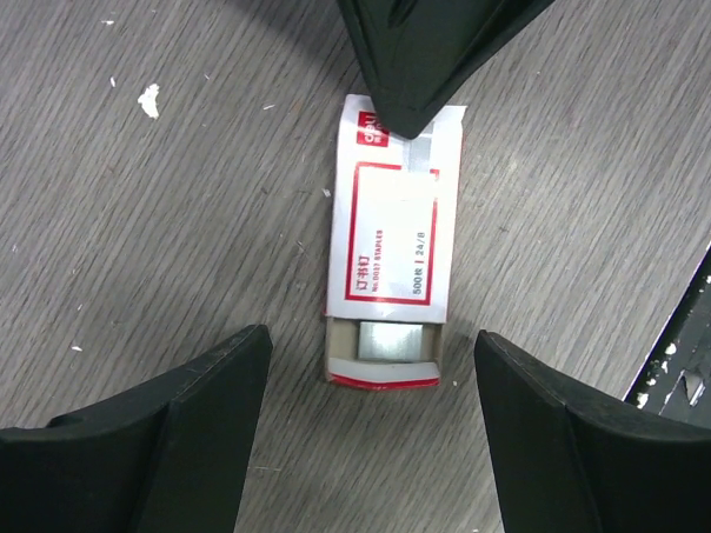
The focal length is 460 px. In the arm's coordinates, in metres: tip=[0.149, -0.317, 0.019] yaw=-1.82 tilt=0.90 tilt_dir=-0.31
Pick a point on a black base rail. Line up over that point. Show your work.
Black base rail: pixel (706, 341)
Going straight down, the gripper lands at: (369, 336)
Gap right in the image ~ 0.123 m
Gap up in the image ~ -0.003 m
Image right, in the arm's axes = (cos(yaw), sin(yaw)) = (cos(-1.82), sin(-1.82)) = (-0.247, -0.969)
Image up, in the arm's axes = (-sin(yaw), cos(yaw)) = (0.969, -0.247)
Move = gap right * image right + gap up * image up = 0.123 * (-0.247, -0.969) + (-0.003) * (0.969, -0.247) = (-0.033, -0.118) m
Target = tip + move = (0.149, -0.317) + (-0.033, -0.118) = (0.116, -0.435) m
Length of the move = sqrt((-0.033)**2 + (-0.118)**2) = 0.123 m
Lined up before moving (within 0.02 m)? 0.123 >= 0.02, so no
